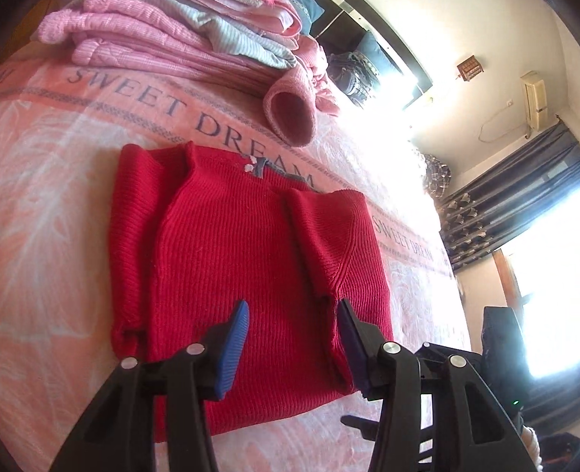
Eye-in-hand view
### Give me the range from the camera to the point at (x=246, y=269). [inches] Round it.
about 8 inches

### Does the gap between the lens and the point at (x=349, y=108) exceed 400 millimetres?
yep

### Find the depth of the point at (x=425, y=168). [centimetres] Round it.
about 187 centimetres

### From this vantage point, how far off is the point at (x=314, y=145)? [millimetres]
about 439 millimetres

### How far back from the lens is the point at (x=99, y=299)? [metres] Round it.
about 0.12 metres

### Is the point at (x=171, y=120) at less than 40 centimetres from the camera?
yep

